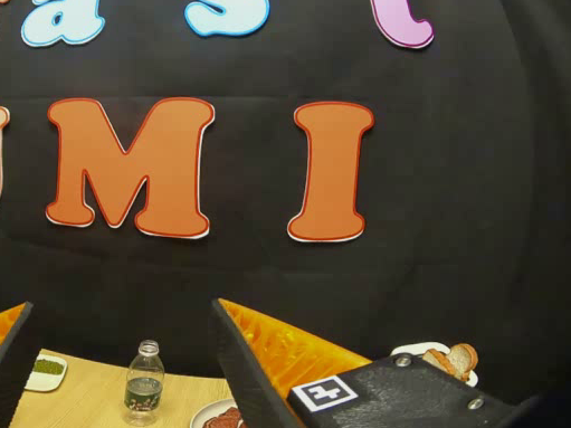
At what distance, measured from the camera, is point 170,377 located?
0.724 metres

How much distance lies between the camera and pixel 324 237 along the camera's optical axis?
2.449ft

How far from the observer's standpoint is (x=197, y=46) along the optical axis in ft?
2.097

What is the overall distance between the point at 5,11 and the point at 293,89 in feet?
2.477

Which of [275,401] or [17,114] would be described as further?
[17,114]

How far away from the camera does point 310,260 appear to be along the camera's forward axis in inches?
29.62

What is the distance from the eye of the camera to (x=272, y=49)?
26.12 inches

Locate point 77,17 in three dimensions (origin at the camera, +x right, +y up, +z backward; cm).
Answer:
(-42.7, 49.9, -57.7)

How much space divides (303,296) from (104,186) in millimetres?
506

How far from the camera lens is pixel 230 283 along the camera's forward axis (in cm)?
74.2

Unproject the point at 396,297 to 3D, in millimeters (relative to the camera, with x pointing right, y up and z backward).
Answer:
(276, -221, -790)

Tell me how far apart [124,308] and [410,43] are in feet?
3.054

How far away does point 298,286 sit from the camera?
76.0 centimetres

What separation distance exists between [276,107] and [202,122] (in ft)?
0.501

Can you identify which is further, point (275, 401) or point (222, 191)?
point (222, 191)

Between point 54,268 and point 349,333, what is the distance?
71.0 centimetres

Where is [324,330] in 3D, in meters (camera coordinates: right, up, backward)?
(0.114, -0.296, -0.786)

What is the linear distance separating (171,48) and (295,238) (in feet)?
1.676

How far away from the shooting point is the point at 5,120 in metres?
0.600

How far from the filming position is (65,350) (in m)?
0.746
